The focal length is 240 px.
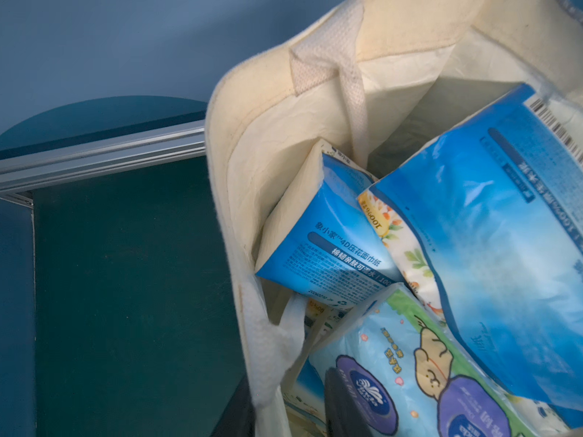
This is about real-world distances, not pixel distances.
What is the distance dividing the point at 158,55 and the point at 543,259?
353 millimetres

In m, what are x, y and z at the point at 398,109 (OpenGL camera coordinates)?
(0.073, 0.069, -0.169)

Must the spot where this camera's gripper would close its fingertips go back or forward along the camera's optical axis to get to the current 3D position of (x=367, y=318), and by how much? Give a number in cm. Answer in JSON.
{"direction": "forward", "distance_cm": 4.1}

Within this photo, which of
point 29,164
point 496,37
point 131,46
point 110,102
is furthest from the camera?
point 29,164

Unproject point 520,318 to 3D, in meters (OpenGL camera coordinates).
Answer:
(0.102, -0.042, -0.108)

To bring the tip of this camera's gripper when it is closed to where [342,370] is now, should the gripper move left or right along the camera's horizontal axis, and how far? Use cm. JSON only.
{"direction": "right", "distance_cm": 2.9}

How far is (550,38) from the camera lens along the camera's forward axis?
0.117 m

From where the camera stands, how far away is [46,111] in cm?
30.5

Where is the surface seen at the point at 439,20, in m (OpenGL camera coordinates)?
(0.076, 0.094, -0.128)

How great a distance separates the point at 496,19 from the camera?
12.5 cm

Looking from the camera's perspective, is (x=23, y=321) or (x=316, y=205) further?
(x=23, y=321)

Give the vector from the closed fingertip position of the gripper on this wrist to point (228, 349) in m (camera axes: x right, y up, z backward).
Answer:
(-0.090, -0.122, -0.249)

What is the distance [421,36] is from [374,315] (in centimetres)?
14.2

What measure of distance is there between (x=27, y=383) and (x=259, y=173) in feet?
1.572

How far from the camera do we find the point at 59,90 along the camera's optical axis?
0.284m

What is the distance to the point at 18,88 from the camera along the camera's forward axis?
0.886 ft

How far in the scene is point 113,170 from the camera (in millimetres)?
374

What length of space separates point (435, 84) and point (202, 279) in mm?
344

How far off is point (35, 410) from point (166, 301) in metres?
0.232

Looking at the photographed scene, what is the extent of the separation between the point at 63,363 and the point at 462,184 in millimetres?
518

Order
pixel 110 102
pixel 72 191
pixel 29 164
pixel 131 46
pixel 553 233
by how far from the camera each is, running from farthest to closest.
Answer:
1. pixel 72 191
2. pixel 29 164
3. pixel 110 102
4. pixel 131 46
5. pixel 553 233

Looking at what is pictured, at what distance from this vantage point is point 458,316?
0.397 feet

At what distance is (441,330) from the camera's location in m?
0.125

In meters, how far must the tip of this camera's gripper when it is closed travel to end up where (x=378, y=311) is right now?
0.064

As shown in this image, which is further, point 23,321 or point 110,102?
point 23,321

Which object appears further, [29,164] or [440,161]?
[29,164]

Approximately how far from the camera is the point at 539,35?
0.119 metres
